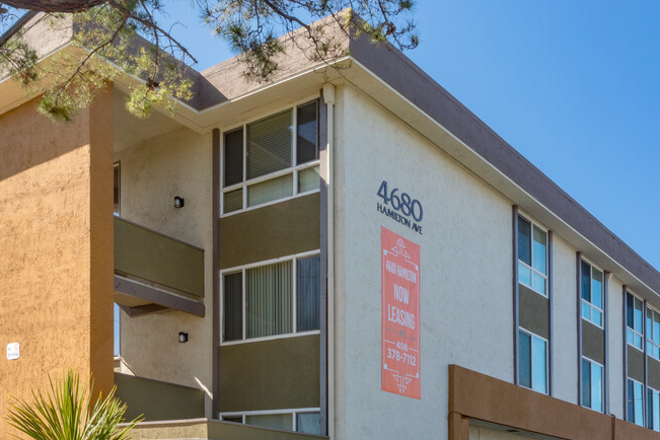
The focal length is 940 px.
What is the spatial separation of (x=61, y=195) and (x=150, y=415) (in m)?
4.30

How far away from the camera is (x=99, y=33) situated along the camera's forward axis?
13.8 meters

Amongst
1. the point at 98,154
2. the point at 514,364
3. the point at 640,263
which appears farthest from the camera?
the point at 640,263

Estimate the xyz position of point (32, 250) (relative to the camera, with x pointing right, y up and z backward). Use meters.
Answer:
(-5.46, -0.58, -17.78)

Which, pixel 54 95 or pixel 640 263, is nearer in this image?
pixel 54 95

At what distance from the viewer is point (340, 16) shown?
13106 mm

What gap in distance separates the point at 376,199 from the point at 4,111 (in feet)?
24.6

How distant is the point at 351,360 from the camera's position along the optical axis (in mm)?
16660

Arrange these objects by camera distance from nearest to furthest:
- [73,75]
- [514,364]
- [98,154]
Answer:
[73,75] < [98,154] < [514,364]

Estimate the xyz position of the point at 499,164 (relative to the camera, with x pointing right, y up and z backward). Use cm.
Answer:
(400, 131, -2197)

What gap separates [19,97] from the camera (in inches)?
724

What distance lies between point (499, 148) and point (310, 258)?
678 centimetres

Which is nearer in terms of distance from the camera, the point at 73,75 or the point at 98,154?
the point at 73,75

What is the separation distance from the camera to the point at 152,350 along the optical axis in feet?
65.0

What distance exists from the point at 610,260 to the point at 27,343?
17917 mm

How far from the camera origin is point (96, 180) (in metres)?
17.0

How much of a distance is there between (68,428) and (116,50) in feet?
17.4

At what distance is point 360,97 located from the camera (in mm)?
18046

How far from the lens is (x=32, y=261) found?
17.7 metres

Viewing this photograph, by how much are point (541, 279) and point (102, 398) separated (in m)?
13.4

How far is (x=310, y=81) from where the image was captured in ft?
57.4

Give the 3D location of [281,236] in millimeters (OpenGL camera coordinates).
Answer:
(-930, -327, -18220)

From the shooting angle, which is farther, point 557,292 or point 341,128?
point 557,292
